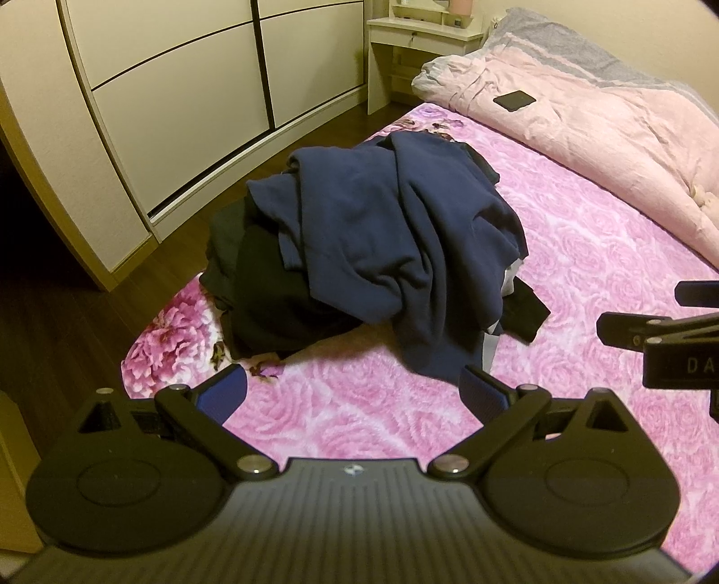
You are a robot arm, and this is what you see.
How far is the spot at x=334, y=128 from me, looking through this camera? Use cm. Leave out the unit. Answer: 180.7
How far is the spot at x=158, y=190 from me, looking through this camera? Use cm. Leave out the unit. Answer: 124.1
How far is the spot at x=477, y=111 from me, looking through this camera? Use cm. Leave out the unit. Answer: 85.8
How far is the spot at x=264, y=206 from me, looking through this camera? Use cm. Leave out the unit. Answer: 44.4
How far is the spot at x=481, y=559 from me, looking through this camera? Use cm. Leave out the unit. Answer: 3.6
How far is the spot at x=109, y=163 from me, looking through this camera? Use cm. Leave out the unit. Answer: 93.6
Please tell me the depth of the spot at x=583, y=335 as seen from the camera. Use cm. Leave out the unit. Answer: 50.6
